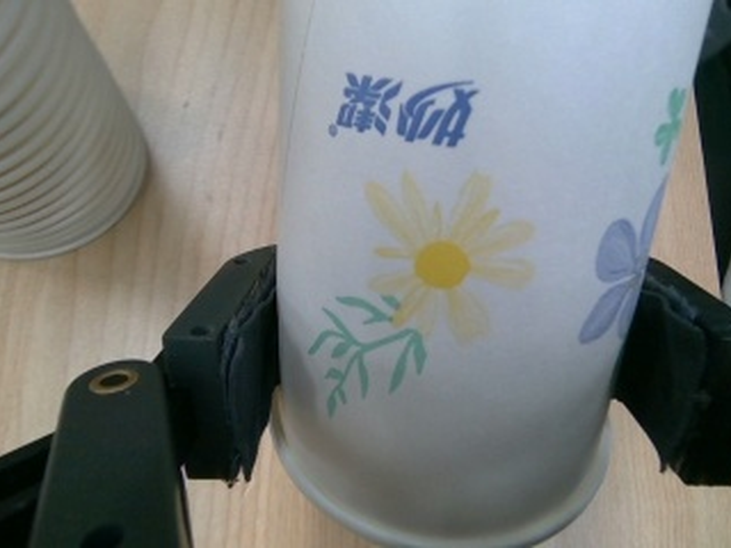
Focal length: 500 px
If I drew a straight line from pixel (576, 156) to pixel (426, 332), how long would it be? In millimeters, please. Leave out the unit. 29
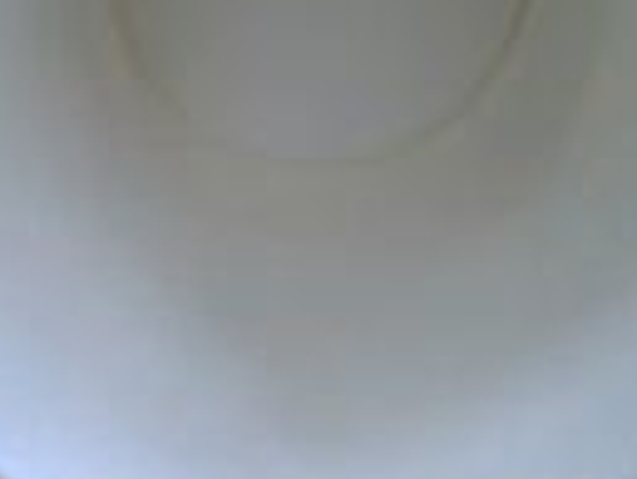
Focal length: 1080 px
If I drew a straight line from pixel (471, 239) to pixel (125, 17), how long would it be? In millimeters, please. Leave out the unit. 45
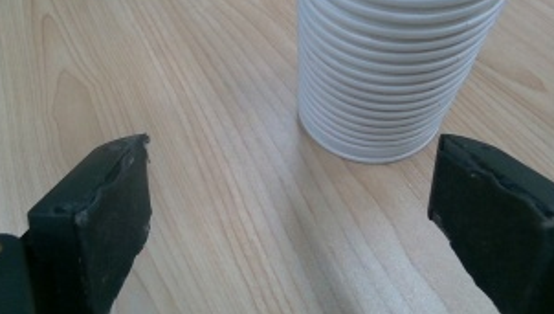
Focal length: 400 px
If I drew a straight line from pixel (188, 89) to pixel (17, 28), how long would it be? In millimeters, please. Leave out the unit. 137
